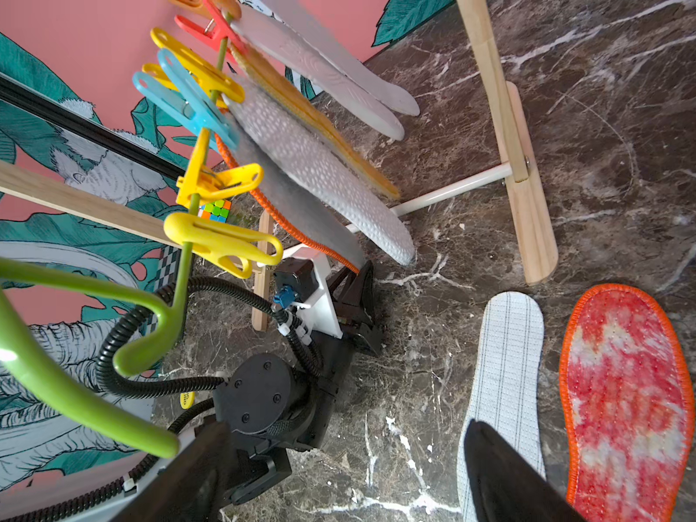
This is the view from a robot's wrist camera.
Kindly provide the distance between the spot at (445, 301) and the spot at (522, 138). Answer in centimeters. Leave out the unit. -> 18.1
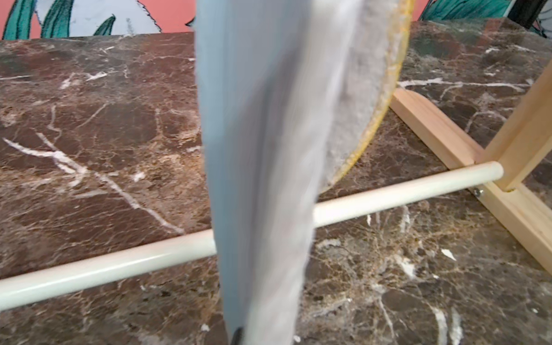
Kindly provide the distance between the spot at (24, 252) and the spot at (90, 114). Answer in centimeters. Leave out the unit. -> 12.4
